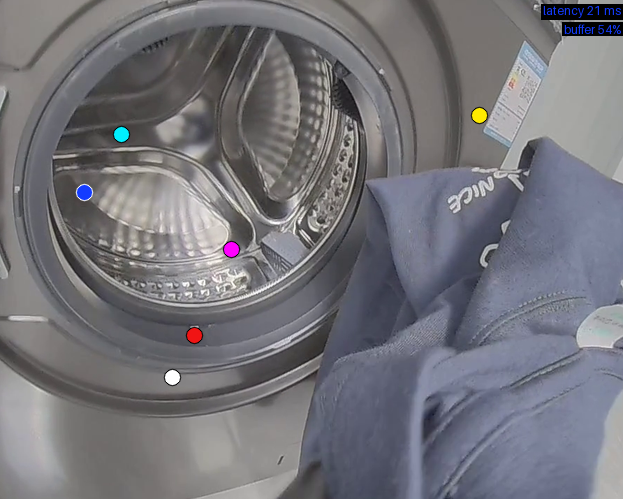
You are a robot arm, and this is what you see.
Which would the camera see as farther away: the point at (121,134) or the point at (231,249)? The point at (231,249).
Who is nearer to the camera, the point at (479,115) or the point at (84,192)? The point at (479,115).
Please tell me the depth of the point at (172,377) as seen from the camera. 34.1 cm.
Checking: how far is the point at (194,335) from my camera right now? 36.6 cm.
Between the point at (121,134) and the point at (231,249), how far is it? 26.1 cm.
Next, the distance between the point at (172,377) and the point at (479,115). 40.8 cm.
